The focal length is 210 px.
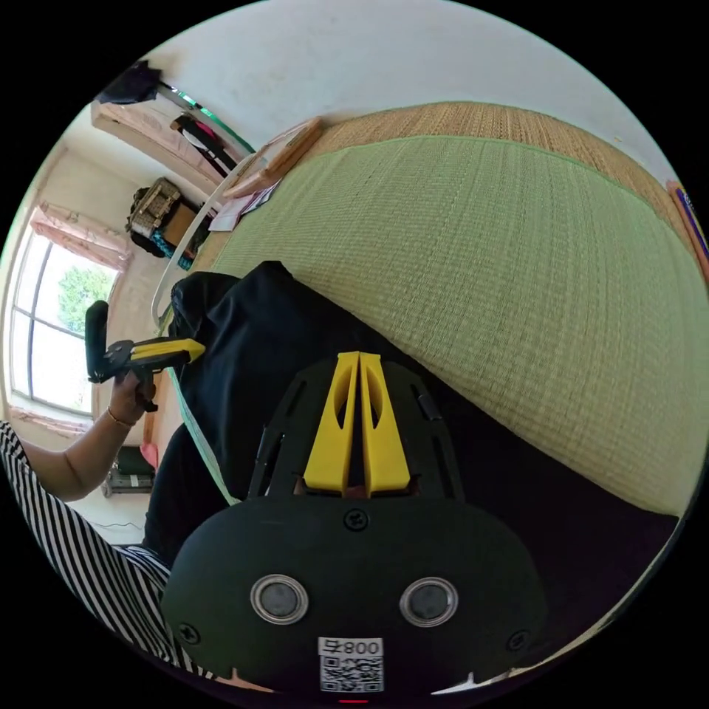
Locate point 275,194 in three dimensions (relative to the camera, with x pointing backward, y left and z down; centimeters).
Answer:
(-40.6, 21.1, -41.9)

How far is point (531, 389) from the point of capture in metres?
0.127

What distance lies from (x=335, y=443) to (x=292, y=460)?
0.016 meters

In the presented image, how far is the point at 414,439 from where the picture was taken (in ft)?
0.233

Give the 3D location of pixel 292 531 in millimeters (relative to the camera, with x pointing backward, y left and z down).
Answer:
(-40, 17, 44)

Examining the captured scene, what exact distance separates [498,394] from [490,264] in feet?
0.387

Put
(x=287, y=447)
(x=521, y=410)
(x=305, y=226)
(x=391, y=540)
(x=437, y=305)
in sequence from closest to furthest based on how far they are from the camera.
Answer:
(x=391, y=540), (x=287, y=447), (x=521, y=410), (x=437, y=305), (x=305, y=226)

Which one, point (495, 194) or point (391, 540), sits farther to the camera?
point (495, 194)

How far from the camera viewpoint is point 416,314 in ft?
0.601

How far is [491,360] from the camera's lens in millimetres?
146

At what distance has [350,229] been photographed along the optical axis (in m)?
0.246

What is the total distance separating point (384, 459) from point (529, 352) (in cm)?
15.1

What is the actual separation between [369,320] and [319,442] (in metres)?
0.154

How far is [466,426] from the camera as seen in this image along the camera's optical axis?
0.456ft

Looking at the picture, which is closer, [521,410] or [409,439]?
[409,439]

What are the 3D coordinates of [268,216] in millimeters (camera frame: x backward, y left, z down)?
(-381, 203, -322)

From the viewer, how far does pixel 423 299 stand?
18.3cm

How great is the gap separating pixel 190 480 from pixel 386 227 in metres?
0.525

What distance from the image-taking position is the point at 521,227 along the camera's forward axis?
147mm

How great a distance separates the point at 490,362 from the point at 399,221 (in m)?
0.191

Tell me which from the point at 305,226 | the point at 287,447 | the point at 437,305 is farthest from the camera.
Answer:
the point at 305,226

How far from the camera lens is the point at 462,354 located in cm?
15.8
